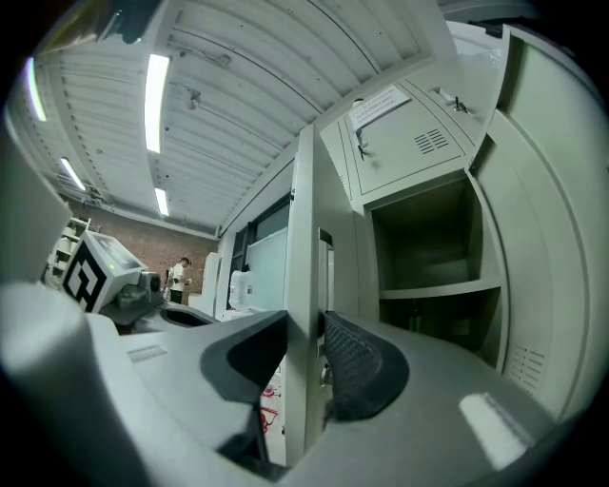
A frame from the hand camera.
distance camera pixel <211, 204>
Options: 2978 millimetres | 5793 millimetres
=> 2978 millimetres
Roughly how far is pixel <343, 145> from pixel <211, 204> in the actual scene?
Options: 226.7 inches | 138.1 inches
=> 138.1 inches
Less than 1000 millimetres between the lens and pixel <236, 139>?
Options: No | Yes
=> No
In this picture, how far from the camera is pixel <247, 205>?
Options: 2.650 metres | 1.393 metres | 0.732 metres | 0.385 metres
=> 2.650 metres
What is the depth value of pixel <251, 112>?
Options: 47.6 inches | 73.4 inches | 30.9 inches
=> 47.6 inches
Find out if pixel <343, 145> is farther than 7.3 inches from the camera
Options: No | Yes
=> Yes
